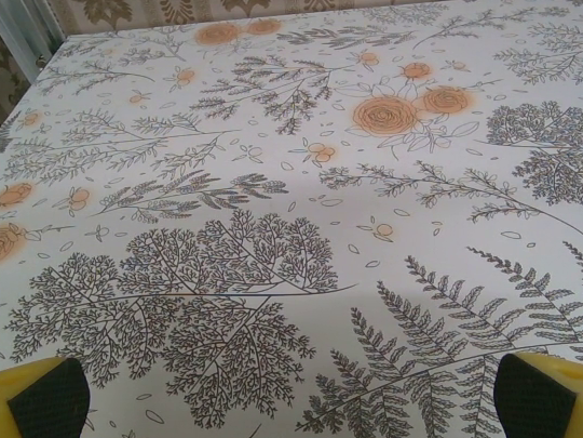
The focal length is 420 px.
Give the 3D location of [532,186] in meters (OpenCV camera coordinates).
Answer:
(0.126, -0.017, 0.221)

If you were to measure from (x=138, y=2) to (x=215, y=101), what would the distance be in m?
0.18

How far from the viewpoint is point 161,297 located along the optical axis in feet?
0.65

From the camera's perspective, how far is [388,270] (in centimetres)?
19.6

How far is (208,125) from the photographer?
0.922ft

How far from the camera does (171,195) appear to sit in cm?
24.1

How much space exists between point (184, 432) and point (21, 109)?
28.6 cm

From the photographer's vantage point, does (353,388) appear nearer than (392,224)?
Yes

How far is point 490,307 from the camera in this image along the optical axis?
179 mm

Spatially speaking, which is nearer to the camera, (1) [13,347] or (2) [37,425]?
(2) [37,425]

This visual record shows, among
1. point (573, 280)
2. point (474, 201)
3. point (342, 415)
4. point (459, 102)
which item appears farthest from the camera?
point (459, 102)

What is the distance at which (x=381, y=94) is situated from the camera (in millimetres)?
286

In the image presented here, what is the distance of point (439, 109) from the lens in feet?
0.88

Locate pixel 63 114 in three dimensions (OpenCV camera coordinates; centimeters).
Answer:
(-17.1, -7.8, 30.8)

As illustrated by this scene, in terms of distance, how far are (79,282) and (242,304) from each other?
86 mm

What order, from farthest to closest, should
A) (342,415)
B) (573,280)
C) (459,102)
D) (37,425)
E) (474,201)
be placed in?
(459,102)
(474,201)
(573,280)
(342,415)
(37,425)

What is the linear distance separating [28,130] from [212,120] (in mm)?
138

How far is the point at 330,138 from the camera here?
261 mm

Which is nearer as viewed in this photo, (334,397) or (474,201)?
(334,397)

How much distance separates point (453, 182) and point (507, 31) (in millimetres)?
172

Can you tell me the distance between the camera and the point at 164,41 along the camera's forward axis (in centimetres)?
36.9

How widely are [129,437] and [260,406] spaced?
2.03 inches

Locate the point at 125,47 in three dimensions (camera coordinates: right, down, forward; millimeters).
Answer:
(-148, -153, 370)
